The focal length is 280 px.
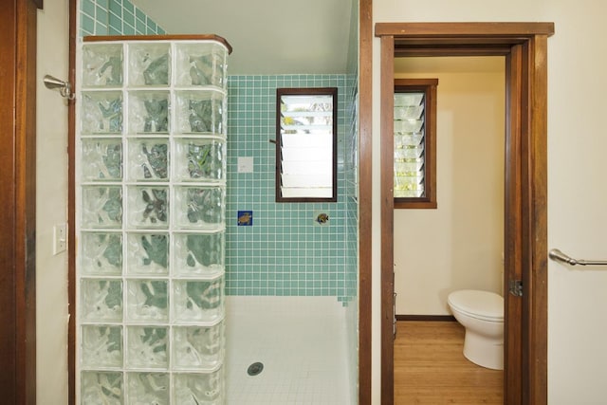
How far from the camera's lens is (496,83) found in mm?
2520

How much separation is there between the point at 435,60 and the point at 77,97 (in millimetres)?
2388

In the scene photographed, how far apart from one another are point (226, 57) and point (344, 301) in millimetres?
2076

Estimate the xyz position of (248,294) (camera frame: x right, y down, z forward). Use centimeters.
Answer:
(-50, 83, 254)

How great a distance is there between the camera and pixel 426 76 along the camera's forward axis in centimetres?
253

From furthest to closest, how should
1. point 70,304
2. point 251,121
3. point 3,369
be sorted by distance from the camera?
1. point 251,121
2. point 70,304
3. point 3,369

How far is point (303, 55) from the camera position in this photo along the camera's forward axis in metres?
2.10

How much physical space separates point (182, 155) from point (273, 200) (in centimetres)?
134

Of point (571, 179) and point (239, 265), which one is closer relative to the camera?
point (571, 179)

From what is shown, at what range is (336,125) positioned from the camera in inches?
97.4

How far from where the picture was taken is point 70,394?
3.93 feet

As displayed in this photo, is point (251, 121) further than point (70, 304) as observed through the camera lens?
Yes

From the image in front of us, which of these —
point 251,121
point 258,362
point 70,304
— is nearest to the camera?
point 70,304

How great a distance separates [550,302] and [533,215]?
383mm

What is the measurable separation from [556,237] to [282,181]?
6.11ft

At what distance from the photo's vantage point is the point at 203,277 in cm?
118

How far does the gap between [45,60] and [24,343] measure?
3.51 feet

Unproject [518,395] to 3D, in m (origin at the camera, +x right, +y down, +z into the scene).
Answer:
(0.95, 0.86, 1.25)

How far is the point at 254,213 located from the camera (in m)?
2.50

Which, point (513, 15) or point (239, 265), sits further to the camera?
point (239, 265)

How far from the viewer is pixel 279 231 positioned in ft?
8.21

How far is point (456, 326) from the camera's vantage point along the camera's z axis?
251 cm

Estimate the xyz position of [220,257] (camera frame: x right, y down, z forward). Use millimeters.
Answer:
(-357, 237, 1217)
